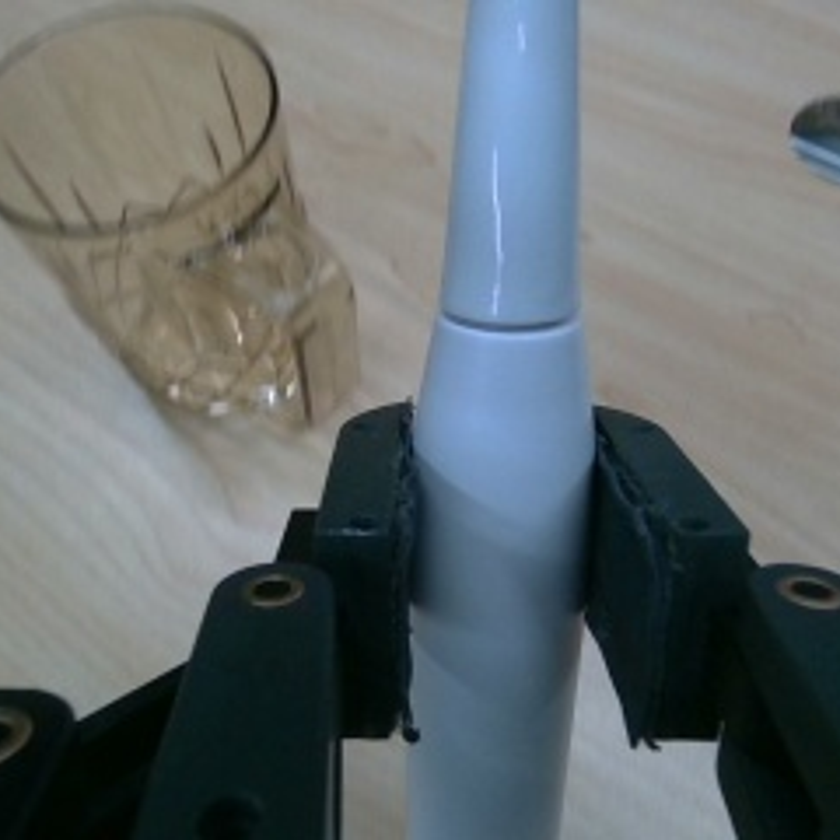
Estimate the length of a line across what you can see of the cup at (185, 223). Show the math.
Real size ≈ 6.3 cm
Edges: (52, 272), (292, 184)
Size in the image = sqrt((292 - 52)^2 + (272 - 184)^2) = 256 px
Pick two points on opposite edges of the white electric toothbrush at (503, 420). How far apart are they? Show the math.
Real size ≈ 2.0 cm
Edges: (418, 419), (589, 421)
Size in the image = sqrt((589 - 418)^2 + (421 - 419)^2) = 171 px
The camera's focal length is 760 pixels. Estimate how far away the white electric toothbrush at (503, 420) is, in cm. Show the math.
Distance = focal length * real size / size in the image = 760 * 2.0 / 171 = 8.9 cm
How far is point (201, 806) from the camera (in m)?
0.05
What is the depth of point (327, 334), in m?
0.19
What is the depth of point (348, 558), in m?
0.07
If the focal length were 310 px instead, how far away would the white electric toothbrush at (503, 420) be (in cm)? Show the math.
Distance = focal length * real size / size in the image = 310 * 2.0 / 171 = 3.6 cm
